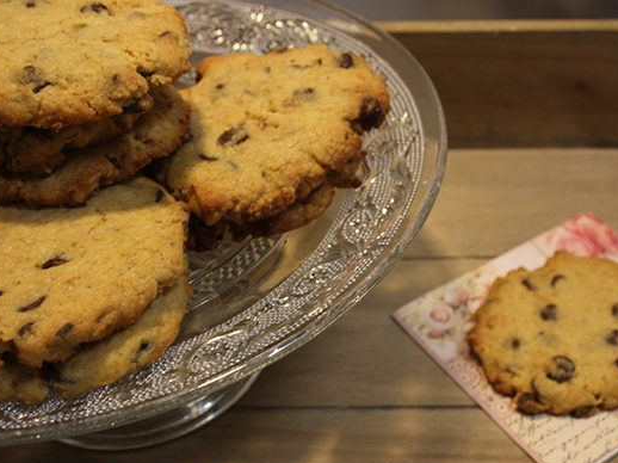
The range from the camera to the floral paper napkin at pixel column 600, row 428 is 47.3 cm.
From the camera's viewpoint, the closer of the single cookie on napkin at pixel column 580, row 335 and the surface at column 115, row 72 is the surface at column 115, row 72.
The camera is separated from the chocolate chip cookie at pixel column 272, row 131 by 43.9 cm.
